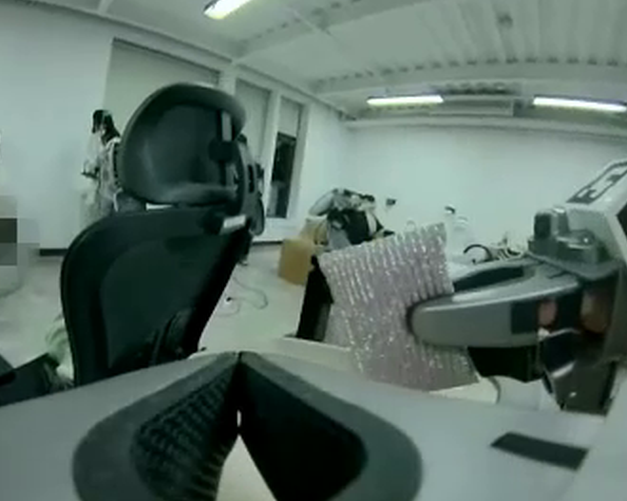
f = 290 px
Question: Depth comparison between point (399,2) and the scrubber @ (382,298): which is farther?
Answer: point (399,2)

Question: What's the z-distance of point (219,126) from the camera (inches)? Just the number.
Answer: 16.6

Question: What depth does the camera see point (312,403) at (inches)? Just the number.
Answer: 3.1

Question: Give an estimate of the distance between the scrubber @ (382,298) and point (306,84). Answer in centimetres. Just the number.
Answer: 500.0

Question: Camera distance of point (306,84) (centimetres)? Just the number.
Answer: 435.3

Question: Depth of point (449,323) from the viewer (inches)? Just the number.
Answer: 6.8

